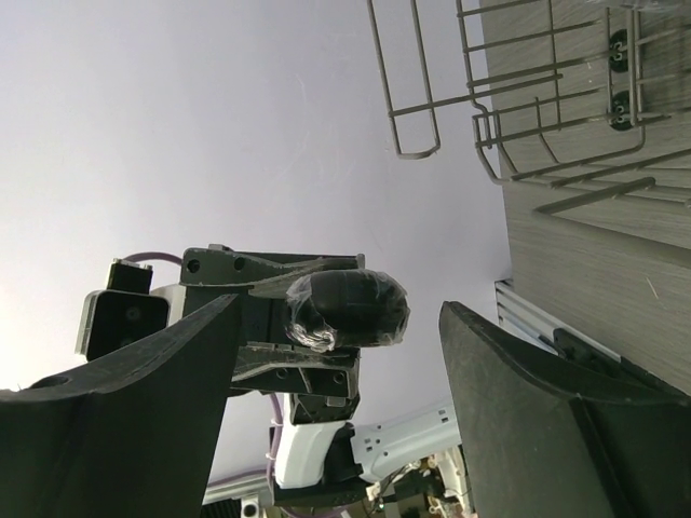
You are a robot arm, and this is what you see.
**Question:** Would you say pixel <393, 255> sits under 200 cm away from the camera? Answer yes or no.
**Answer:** yes

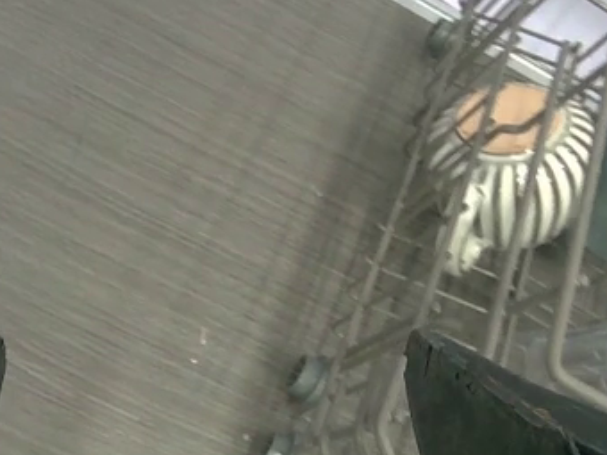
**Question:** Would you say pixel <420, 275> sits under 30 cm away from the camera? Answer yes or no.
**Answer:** no

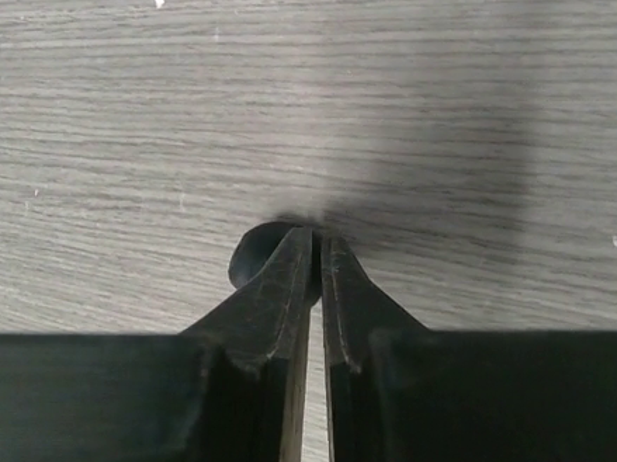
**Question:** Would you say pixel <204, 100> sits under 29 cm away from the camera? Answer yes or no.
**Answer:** yes

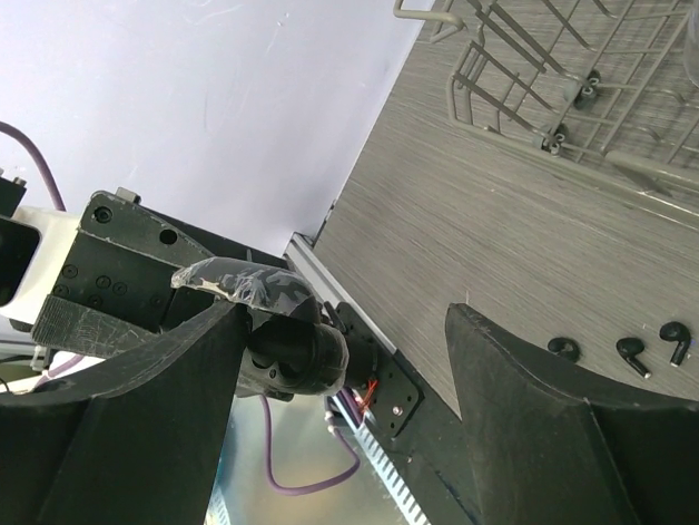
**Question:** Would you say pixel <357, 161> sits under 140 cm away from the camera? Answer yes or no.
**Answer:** yes

